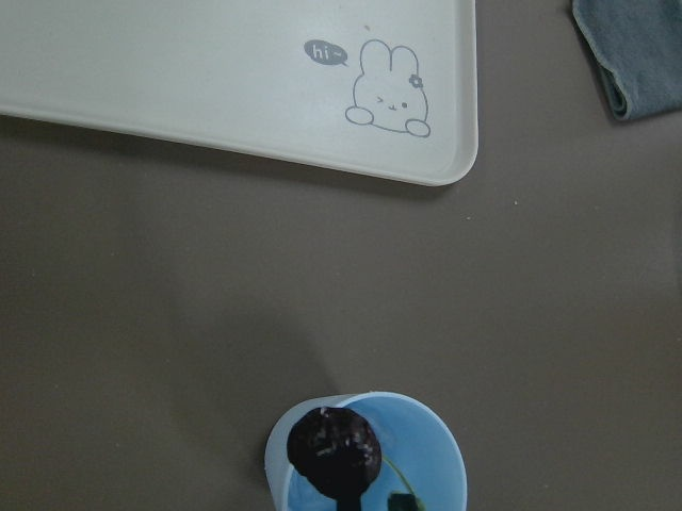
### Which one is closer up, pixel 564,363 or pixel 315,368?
Pretty sure it's pixel 315,368.

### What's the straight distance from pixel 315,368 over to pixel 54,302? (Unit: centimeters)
~13.2 centimeters

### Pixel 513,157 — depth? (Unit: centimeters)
Its depth is about 34.6 centimeters.

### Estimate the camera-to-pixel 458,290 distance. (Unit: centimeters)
I'd say 31.1 centimeters.

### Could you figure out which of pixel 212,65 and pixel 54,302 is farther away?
Pixel 212,65 is farther.

